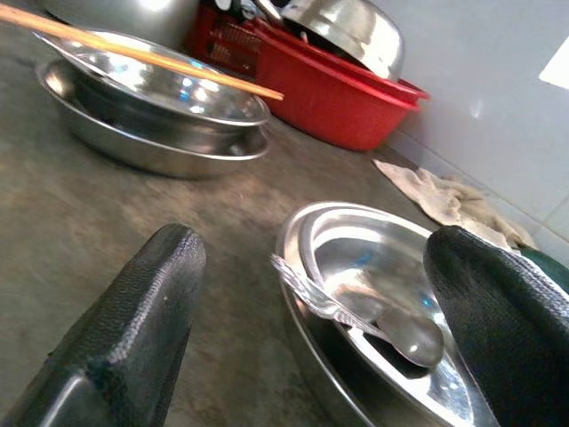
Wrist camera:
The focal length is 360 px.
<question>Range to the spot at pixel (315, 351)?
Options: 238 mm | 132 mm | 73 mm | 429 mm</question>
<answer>132 mm</answer>
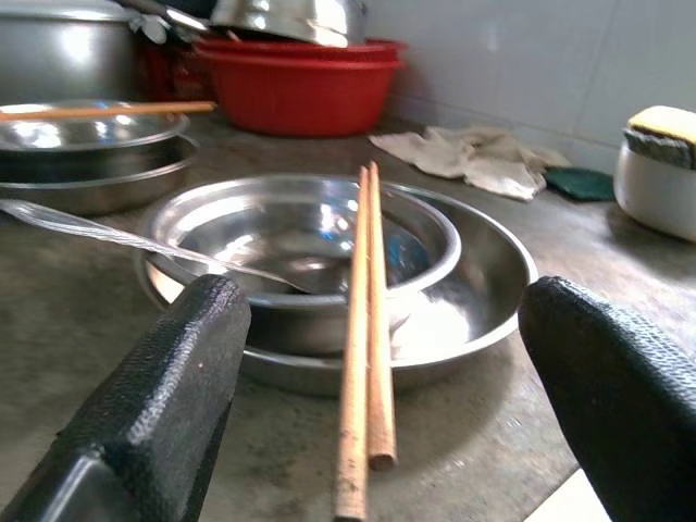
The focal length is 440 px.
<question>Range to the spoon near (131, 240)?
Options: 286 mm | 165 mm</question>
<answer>165 mm</answer>
